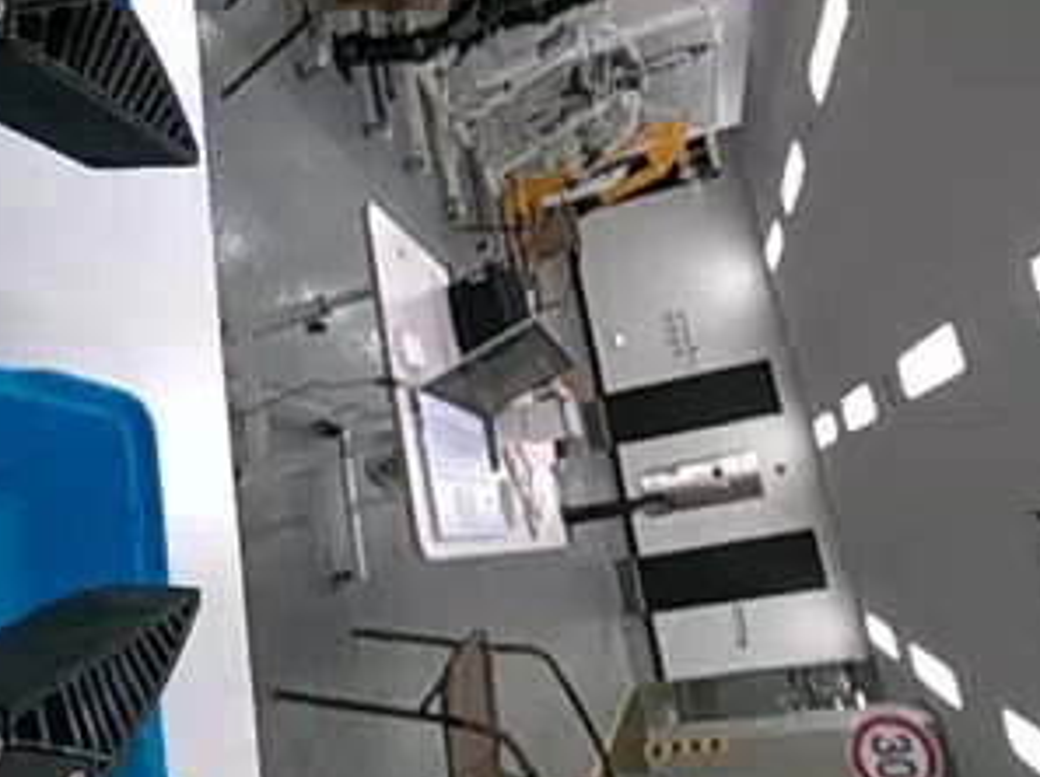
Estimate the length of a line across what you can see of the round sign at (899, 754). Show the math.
True span ≈ 45.1 cm
Edges: (852, 754), (940, 754)
Apparent span = 940 - 852 = 88 px
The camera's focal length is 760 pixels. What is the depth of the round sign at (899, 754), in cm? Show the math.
Distance = focal length × true span / apparent span = 760 × 45.1 / 88 = 389.5 cm
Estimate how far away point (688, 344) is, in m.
8.763
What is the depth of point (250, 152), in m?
2.444
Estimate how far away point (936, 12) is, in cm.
380.5
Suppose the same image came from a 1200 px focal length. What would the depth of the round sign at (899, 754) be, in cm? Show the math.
Distance = focal length × true span / apparent span = 1200 × 45.1 / 88 = 615.0 cm
